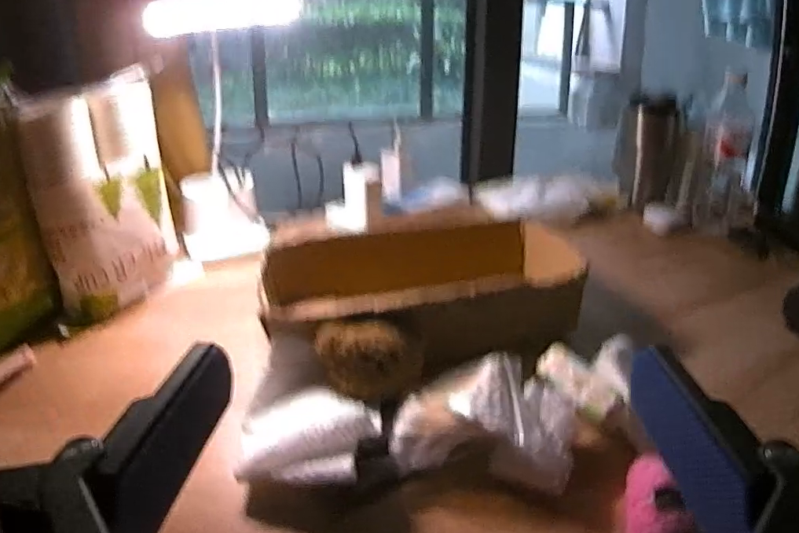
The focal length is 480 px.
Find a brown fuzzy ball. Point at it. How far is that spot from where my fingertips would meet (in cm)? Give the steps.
Where the fingertips would meet: pixel (424, 338), depth ≈ 13.1 cm
Brown fuzzy ball: pixel (371, 360), depth ≈ 30.2 cm
Forward = object depth - fingertip depth = 30.2 - 13.1 = 17.1 cm
Right of the fingertips ≈ -3.5 cm
Down from the fingertips ≈ 6.1 cm
Straight-line distance = √(forward² + right² + down²) = √(17.1² + (-3.5)² + 6.1²) = 18.5 cm
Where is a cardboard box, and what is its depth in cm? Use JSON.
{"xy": [475, 300], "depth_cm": 34.7}
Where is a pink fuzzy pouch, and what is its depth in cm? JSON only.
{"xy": [658, 523], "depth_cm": 19.7}
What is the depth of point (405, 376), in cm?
30.8
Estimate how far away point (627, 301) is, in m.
0.456
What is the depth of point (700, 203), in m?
0.610
